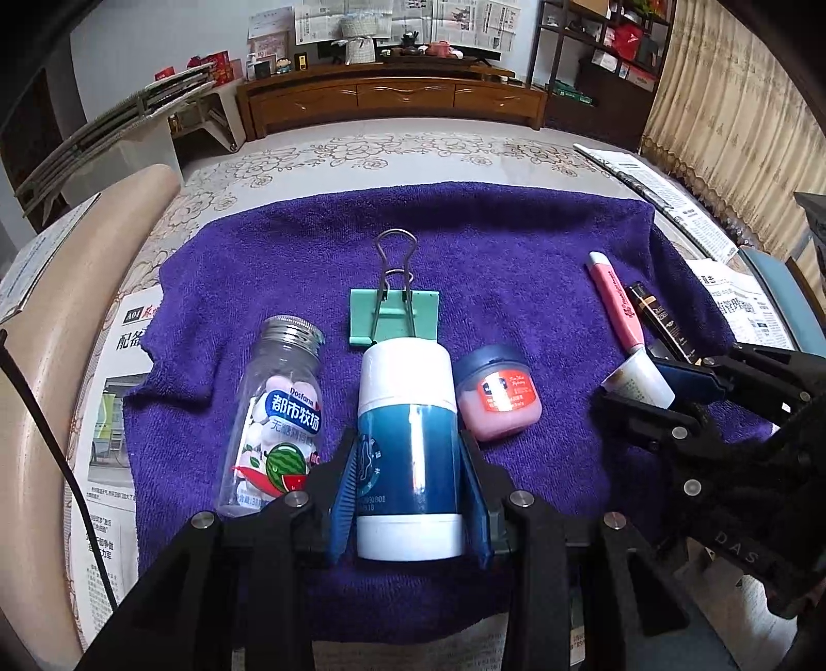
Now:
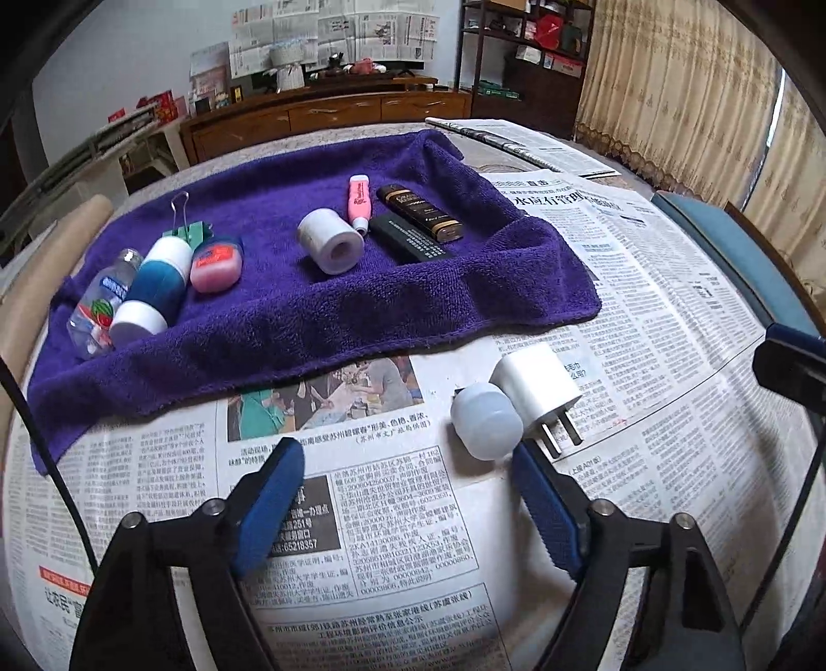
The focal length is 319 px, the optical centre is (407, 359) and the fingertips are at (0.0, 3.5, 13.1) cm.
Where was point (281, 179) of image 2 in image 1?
[493, 220]
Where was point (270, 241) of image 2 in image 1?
[539, 349]
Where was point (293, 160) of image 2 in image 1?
[520, 204]
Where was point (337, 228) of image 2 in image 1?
[664, 385]
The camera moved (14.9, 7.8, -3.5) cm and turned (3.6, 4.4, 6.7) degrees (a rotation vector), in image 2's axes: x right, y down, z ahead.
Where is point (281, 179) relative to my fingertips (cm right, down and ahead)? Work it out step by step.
Same point in image 1: (493, 220)
Lens distortion: too large to triangulate
Estimated depth ~ 23.7 cm
Right of the camera ~ -11.4 cm
Down from the camera ~ -16.2 cm
From the fingertips = (right, down, depth) - fingertips = (-11.4, -16.2, 23.7) - (0.0, 3.5, 13.1) = (-11.4, -19.7, 10.6) cm
Would closing now pinch that exact spot? no
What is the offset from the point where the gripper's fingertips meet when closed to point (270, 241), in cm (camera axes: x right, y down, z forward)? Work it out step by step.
Same point in image 1: (539, 349)
Lens distortion: too large to triangulate
Estimated depth ~ 19.2 cm
Right of the camera ~ -9.4 cm
Down from the camera ~ -8.0 cm
From the fingertips = (right, down, depth) - fingertips = (-9.4, -8.0, 19.2) - (0.0, 3.5, 13.1) = (-9.4, -11.5, 6.1) cm
Would closing now pinch that exact spot? no
